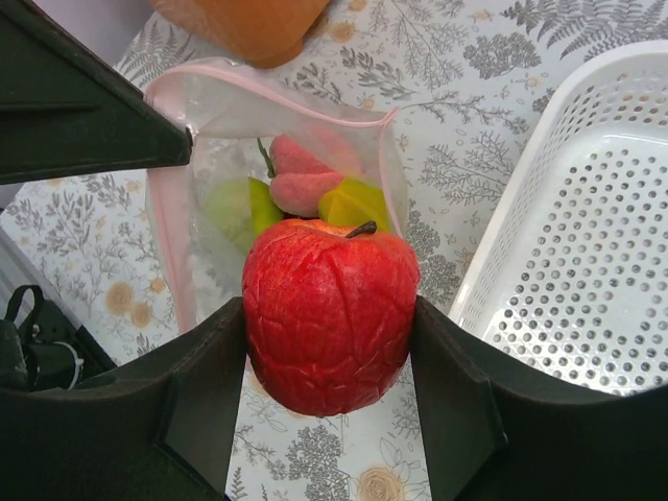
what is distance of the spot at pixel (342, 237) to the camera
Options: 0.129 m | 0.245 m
0.129 m
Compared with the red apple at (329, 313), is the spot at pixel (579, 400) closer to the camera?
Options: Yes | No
Yes
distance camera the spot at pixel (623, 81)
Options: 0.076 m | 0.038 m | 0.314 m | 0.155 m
0.314 m
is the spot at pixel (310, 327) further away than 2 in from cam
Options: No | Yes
Yes
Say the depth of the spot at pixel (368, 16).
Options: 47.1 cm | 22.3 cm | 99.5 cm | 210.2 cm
47.1 cm
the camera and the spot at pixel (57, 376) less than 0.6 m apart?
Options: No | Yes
Yes
